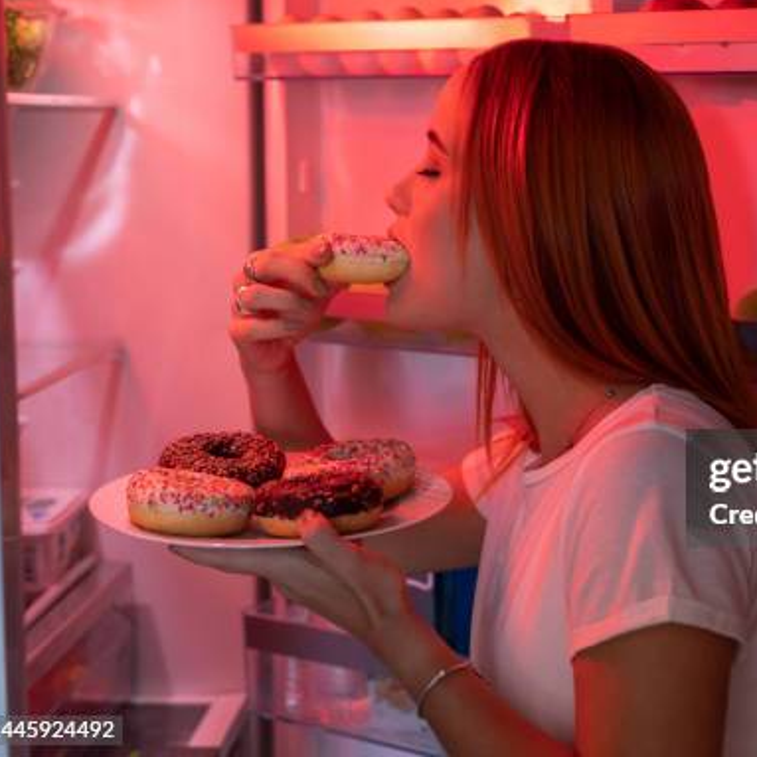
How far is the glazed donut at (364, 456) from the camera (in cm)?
133.8
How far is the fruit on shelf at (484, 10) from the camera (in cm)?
166.1
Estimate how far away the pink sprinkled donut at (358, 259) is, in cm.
131.4
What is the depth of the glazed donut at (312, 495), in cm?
121.0
